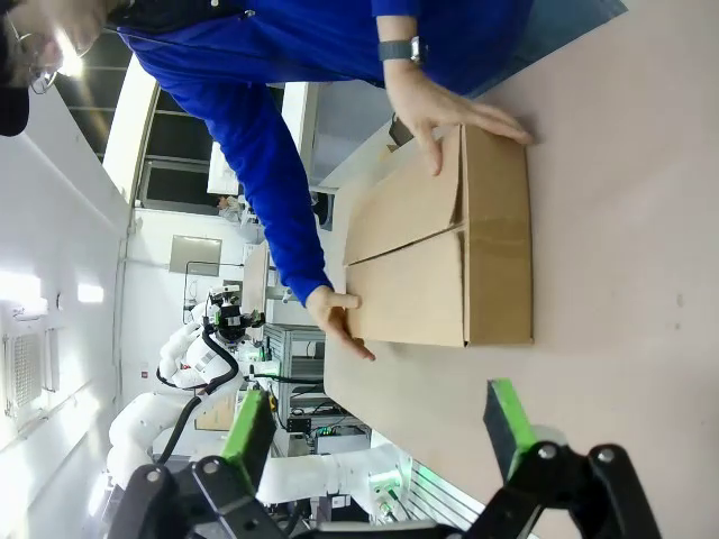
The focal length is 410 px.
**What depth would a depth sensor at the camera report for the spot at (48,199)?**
roughly 8.3ft

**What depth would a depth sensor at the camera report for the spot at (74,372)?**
roughly 10.3ft

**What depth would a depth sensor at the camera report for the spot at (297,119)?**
roughly 5.8ft

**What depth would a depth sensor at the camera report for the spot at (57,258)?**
roughly 9.2ft

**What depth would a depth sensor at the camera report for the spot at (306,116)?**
roughly 5.5ft

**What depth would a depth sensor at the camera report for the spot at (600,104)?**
roughly 1.2ft

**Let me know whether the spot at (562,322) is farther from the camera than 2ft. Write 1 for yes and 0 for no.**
0

